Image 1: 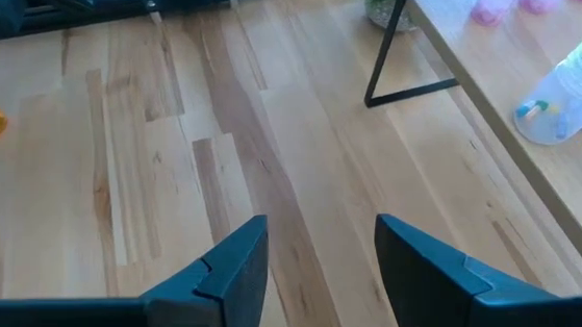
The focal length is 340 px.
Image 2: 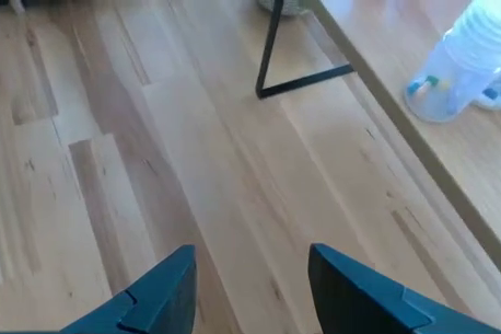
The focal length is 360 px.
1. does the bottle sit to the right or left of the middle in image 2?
right
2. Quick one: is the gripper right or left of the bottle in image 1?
left
